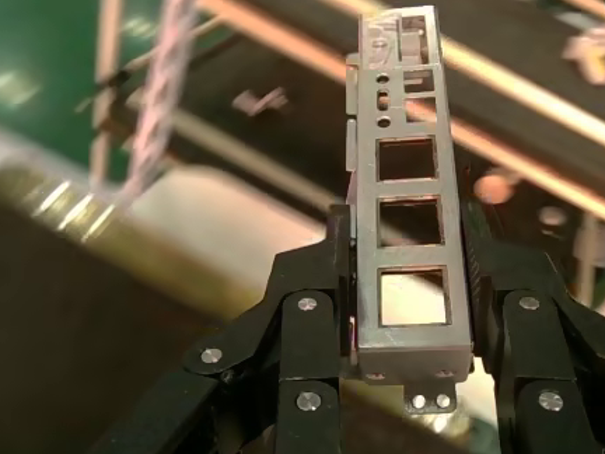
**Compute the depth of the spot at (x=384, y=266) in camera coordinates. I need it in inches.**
5.7 in

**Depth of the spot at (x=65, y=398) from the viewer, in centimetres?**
42.6 cm

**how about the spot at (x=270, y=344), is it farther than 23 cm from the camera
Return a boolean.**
false

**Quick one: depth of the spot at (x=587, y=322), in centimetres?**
11.0 cm

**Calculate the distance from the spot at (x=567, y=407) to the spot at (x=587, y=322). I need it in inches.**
1.0 in

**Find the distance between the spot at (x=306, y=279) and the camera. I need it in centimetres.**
13.0 cm

